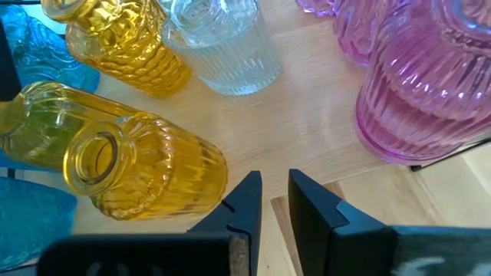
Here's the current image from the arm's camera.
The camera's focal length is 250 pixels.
lateral correction for the yellow vase at (147, 169) ... left
camera-to-yellow vase at (147, 169) distance (millimeters) ... 121
left or right from the fingertips to the pink vase at (423, 103) ... right
TCP vertical move in camera frame for the pink vase at (423, 103) ... up
